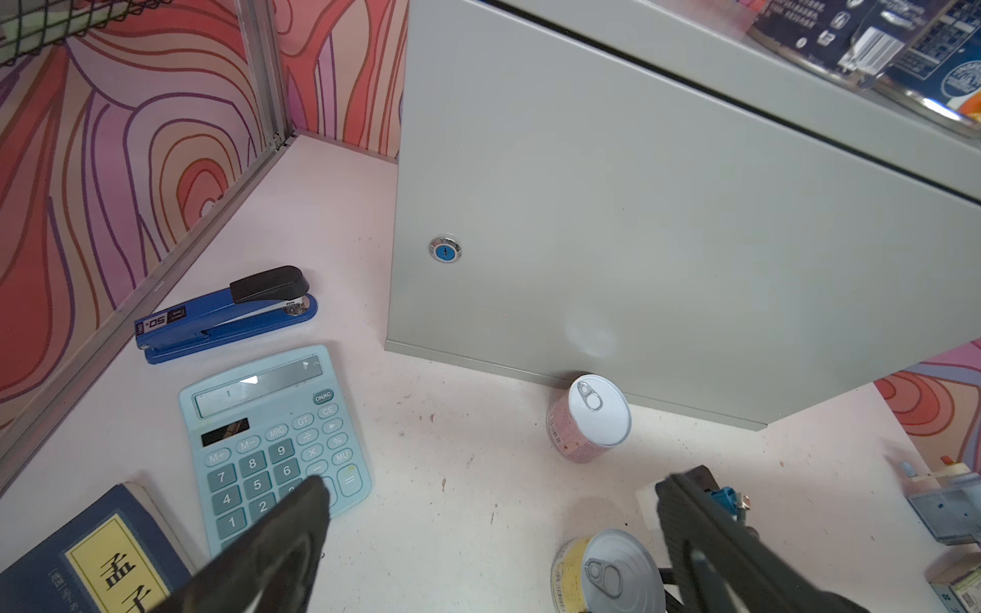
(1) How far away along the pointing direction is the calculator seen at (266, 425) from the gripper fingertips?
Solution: 16.8 cm
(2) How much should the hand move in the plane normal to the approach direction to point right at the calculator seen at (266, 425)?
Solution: Left: 20.0 cm, down: 14.2 cm
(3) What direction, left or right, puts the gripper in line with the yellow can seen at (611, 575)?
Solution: Right
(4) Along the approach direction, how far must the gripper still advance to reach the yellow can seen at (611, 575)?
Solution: 9.5 cm
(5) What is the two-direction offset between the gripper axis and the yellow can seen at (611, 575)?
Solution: Right: 10.0 cm, down: 22.9 cm
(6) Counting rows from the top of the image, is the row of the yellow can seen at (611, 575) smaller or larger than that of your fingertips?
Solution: Larger
